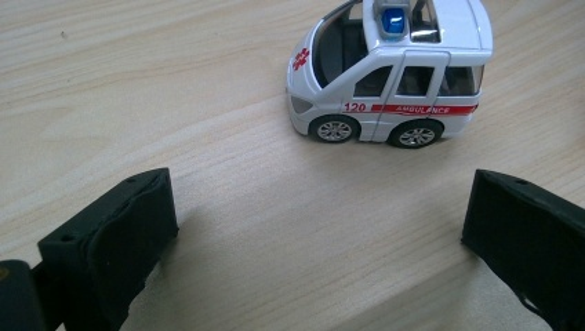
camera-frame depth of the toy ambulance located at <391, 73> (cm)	8.3
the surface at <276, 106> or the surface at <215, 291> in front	surface at <215, 291>
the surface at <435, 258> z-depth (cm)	9.3
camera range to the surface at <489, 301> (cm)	8.7
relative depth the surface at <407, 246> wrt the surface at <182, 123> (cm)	-2.1
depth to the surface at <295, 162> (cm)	10.8
